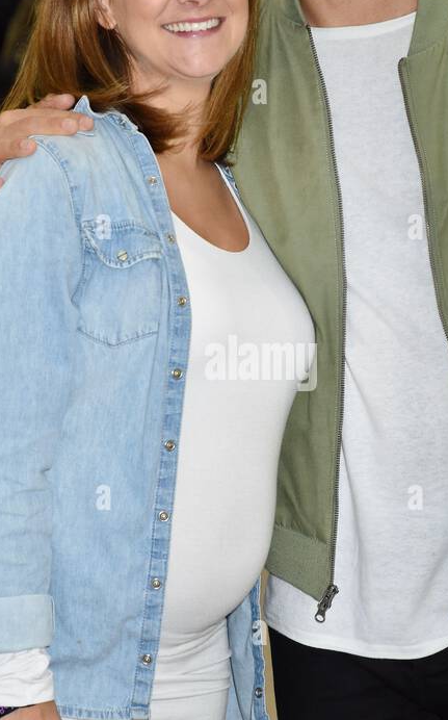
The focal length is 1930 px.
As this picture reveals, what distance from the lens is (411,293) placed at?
2325 millimetres

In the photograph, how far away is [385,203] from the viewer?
2.34 meters

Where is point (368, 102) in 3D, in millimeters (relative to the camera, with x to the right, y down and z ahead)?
(176, -314, 2366)

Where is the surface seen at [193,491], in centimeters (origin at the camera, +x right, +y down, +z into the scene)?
(-3, 14, 206)

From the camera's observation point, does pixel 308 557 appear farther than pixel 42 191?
Yes

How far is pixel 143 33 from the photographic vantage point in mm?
2137

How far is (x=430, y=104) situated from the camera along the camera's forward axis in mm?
2319

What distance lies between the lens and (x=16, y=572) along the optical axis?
6.42ft

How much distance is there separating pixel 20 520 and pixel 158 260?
31 cm

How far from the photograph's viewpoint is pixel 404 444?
2.31 meters

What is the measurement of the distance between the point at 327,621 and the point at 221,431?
40 cm

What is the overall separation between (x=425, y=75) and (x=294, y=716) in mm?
802

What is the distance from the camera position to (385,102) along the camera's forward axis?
2.36 m

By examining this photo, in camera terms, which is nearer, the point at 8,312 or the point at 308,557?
the point at 8,312

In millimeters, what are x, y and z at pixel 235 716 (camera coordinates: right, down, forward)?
(14, 434, 2349)

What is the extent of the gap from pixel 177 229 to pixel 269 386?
197 millimetres

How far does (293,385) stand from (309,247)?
0.23 meters

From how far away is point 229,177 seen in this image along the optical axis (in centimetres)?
233

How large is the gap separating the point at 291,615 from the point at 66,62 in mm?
735

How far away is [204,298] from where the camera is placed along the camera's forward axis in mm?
2060

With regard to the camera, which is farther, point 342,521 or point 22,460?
point 342,521
